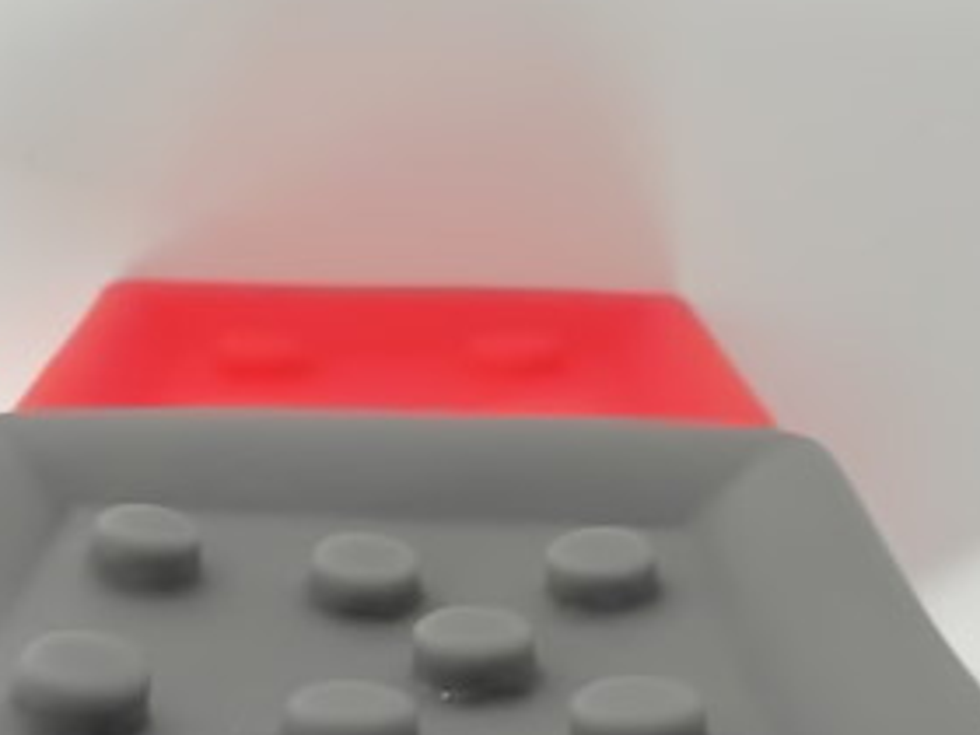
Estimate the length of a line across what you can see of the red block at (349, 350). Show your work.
True span ≈ 5.6 cm
Opposite edges: (66, 344), (727, 359)
Span in the image = √((727 - 66)² + (359 - 344)²) = 661 px
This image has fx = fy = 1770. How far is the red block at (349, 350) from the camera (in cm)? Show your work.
Distance = focal length · true span / span in the image = 1770 · 5.6 / 661 = 15.0 cm
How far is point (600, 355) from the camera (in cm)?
15.1
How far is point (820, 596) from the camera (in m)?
0.091
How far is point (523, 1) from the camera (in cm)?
15.9
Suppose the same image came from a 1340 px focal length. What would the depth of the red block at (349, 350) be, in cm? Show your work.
Distance = focal length · true span / span in the image = 1340 · 5.6 / 661 = 11.4 cm
